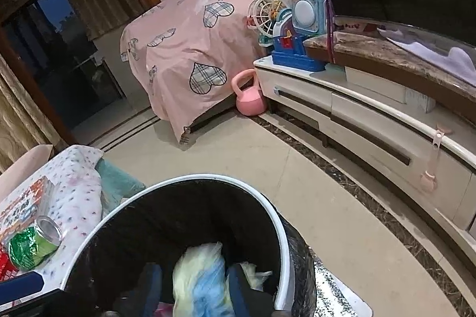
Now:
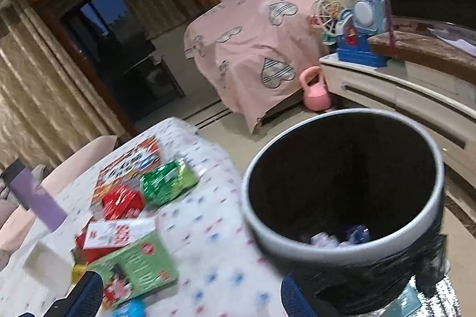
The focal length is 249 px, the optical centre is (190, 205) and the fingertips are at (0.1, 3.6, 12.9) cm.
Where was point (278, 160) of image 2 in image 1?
[121, 231]
